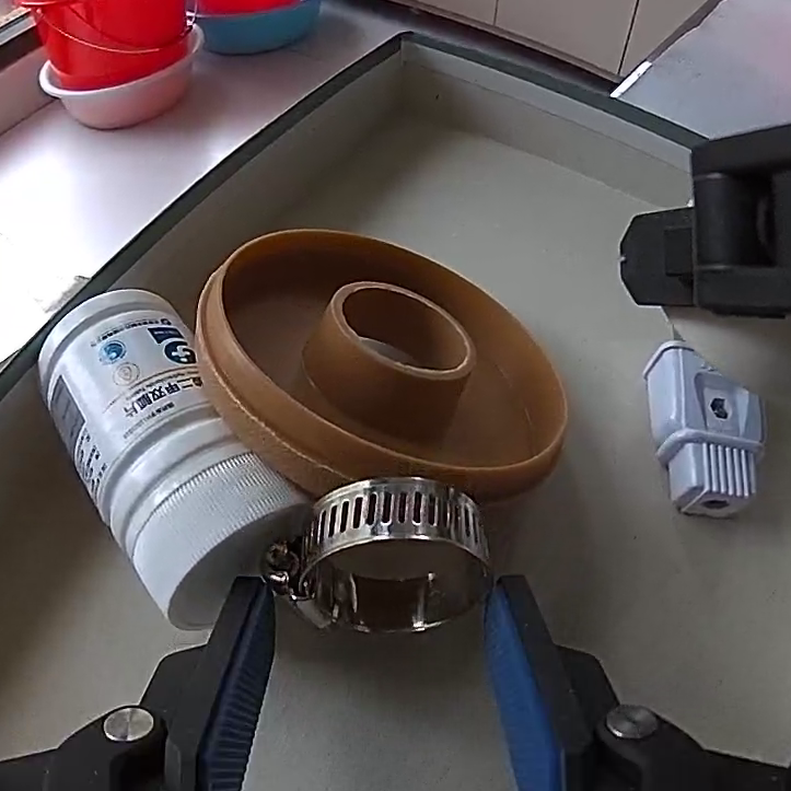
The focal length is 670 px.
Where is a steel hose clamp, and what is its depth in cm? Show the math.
Location: (400, 551)
Edges: (270, 555), (489, 555)
Apparent size = 489 - 270 = 219 px
Actual size ~ 3.9 cm
Depth = focal length * actual size / apparent size = 670 * 3.9 / 219 = 11.9 cm
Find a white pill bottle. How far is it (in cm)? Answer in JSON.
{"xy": [143, 426], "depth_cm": 12.2}
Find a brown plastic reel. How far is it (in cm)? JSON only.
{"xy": [384, 371], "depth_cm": 12.7}
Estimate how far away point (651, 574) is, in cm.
15.0
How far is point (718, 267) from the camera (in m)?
0.061
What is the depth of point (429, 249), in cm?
20.4
